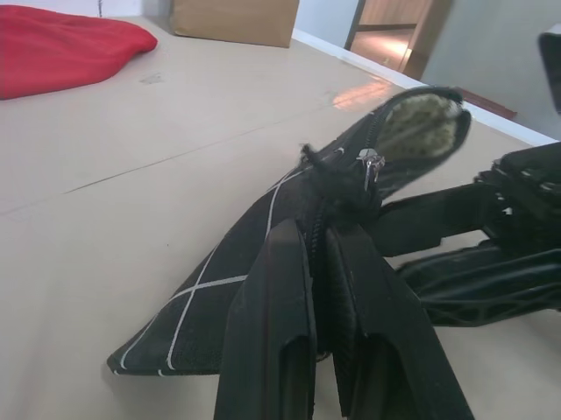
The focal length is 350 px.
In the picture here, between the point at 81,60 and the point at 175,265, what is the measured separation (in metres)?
0.291

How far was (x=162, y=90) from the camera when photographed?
40.5cm

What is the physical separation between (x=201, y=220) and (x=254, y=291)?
0.182 m

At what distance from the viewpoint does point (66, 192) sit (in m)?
0.238

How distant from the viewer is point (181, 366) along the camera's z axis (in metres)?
0.100

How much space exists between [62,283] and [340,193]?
6.46 inches

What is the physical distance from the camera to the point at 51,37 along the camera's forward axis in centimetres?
35.3

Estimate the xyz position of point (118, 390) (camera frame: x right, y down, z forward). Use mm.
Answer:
(-69, 76, 144)

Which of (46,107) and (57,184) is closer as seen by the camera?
(57,184)

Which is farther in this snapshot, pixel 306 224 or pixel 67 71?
pixel 67 71

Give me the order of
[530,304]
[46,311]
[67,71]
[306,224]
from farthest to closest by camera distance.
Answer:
[67,71], [46,311], [530,304], [306,224]

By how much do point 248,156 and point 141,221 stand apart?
0.127 m

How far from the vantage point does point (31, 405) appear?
0.135 meters

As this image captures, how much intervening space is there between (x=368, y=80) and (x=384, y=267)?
0.625m

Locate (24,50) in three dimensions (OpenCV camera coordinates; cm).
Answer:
(-24.9, -15.7, 32.9)

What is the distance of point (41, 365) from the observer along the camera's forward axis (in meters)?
0.147

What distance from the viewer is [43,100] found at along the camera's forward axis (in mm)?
333

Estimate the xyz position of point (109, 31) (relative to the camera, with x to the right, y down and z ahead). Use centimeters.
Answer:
(-21.2, -22.2, 42.0)

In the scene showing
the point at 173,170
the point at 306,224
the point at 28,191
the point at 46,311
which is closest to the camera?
the point at 306,224

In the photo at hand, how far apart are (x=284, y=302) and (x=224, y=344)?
1.3cm

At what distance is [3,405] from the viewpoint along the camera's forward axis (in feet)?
0.439

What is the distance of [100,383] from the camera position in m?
0.145
